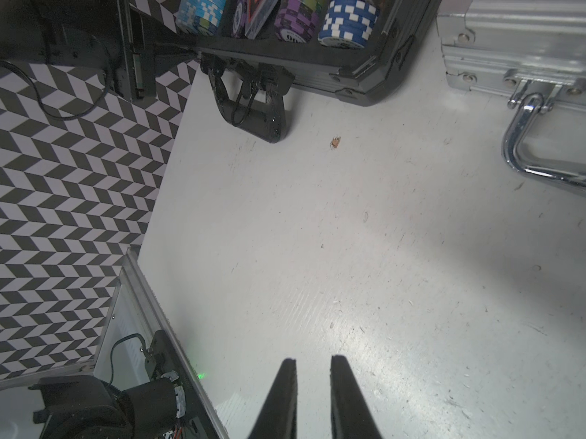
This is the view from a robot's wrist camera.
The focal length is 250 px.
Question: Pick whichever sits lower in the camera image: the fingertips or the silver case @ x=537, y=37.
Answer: the fingertips

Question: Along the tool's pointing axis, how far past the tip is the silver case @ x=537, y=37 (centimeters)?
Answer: about 7.4cm

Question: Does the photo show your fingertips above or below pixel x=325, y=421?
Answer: above

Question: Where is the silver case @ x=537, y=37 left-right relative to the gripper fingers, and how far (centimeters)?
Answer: 10.7cm to the right

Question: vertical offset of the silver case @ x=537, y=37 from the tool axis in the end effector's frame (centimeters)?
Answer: 10.9cm up

